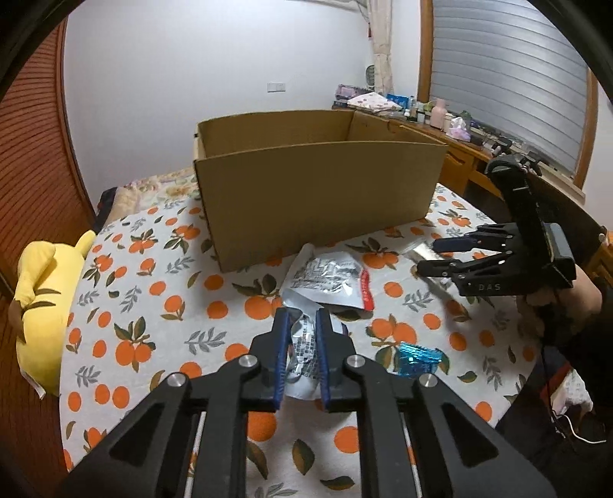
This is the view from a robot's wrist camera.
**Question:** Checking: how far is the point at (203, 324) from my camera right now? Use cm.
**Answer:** Depth: 18.7cm.

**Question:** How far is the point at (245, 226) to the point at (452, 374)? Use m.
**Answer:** Around 0.226m, point to point.

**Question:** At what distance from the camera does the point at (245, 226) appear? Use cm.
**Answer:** The point at (245, 226) sits about 20.9cm away.

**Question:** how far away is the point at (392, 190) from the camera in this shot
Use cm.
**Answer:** About 25.9cm from the camera.

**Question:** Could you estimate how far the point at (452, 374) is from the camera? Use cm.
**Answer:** Maybe 15.1cm.

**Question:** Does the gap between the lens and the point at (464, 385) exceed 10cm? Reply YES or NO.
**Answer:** YES

